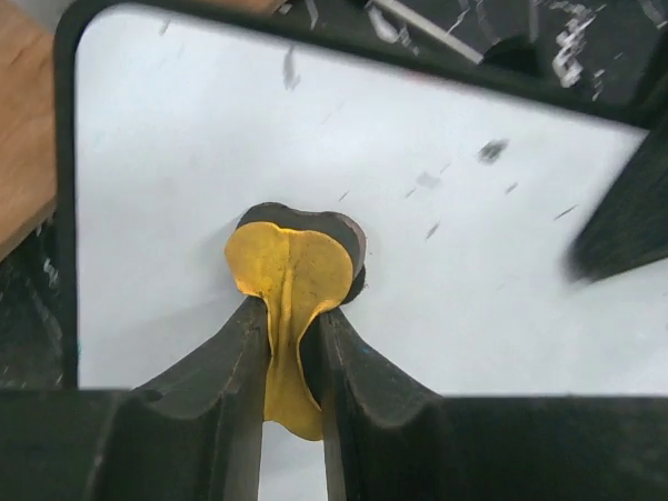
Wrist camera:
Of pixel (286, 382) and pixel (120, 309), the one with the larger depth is pixel (120, 309).
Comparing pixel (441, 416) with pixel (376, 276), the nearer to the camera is pixel (441, 416).
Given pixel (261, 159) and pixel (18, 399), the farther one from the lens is pixel (261, 159).
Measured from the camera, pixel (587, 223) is 14.4 cm away.
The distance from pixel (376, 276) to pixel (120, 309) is 8.4 cm.
